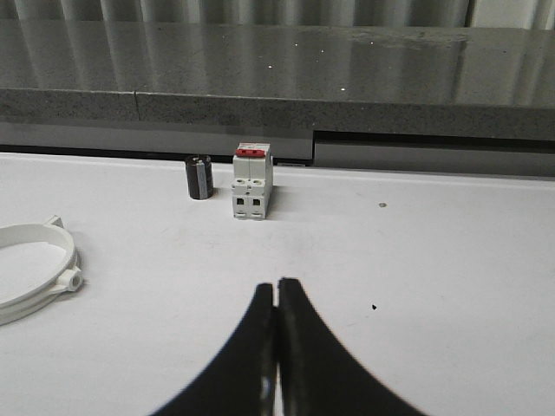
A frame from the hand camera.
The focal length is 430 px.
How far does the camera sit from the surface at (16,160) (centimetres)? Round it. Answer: 60
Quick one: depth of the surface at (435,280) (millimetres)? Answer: 377
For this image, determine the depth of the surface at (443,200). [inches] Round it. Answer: 20
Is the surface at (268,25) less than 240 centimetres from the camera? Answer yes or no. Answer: yes
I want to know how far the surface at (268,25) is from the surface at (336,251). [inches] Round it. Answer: 32
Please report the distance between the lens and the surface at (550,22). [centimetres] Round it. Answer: 101
